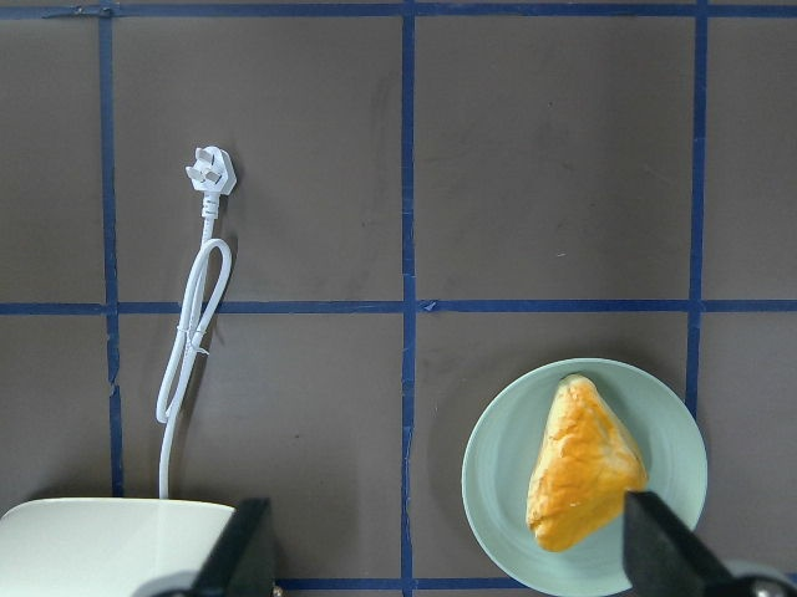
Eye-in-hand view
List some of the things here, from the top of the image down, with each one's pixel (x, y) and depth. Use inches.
light green plate: [502, 448], 18.7 in
golden brown pastry: [588, 459], 17.1 in
white appliance with cord: [86, 546], 17.9 in

